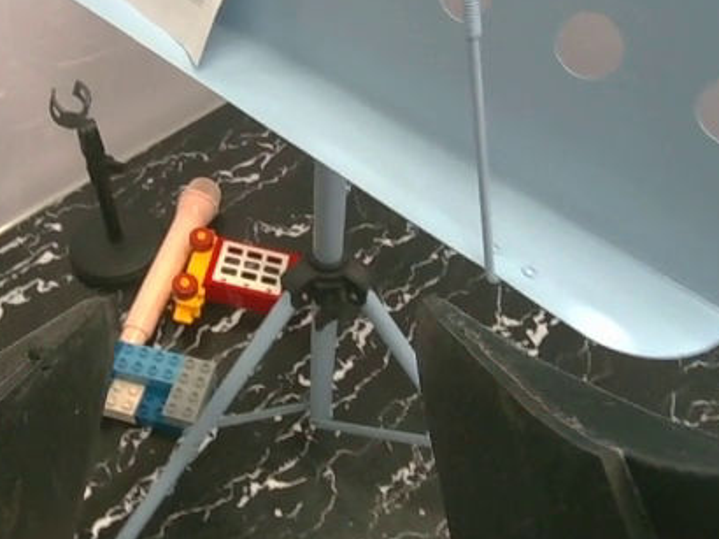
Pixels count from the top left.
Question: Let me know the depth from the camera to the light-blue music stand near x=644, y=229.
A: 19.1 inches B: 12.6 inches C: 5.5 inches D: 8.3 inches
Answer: D

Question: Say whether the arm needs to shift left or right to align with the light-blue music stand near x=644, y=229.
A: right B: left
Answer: A

